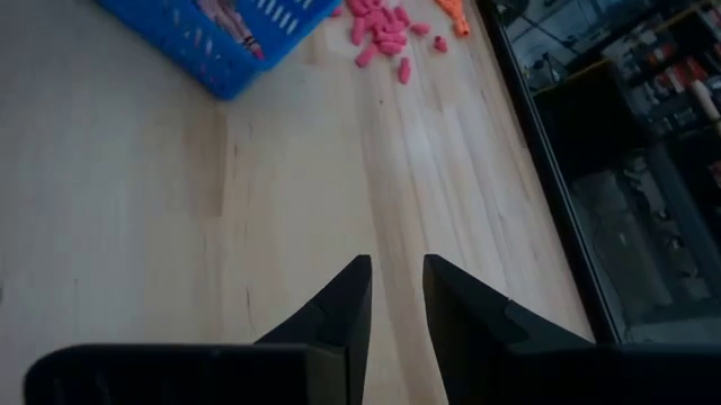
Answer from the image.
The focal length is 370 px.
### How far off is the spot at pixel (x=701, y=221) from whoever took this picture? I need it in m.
Around 2.104 m

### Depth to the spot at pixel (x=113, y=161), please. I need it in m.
Around 0.189 m

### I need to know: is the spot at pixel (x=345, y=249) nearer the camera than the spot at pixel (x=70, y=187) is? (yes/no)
No

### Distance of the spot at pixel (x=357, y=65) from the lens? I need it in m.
Around 0.336 m

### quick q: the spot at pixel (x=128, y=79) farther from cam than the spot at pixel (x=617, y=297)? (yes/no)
No

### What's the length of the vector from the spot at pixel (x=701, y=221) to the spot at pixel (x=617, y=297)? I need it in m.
Around 0.634 m

